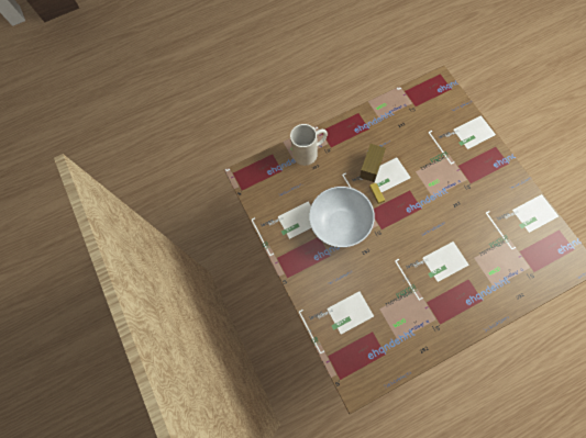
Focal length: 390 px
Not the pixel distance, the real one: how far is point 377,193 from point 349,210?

Roughly 3.7 in.

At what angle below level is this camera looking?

Roughly 69 degrees.

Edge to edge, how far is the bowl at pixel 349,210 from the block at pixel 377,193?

Roughly 1.8 in.

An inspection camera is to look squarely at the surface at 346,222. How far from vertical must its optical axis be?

Roughly 0 degrees.

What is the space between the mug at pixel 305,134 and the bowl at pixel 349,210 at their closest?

Roughly 4.6 in.

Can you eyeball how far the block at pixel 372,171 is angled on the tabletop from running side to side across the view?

Roughly 70 degrees.

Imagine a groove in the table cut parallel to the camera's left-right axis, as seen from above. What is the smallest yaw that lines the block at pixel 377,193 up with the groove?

Roughly 68 degrees.

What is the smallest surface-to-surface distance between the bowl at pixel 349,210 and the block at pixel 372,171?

Roughly 2.5 in.

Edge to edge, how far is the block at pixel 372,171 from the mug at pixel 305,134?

Roughly 4.9 in.

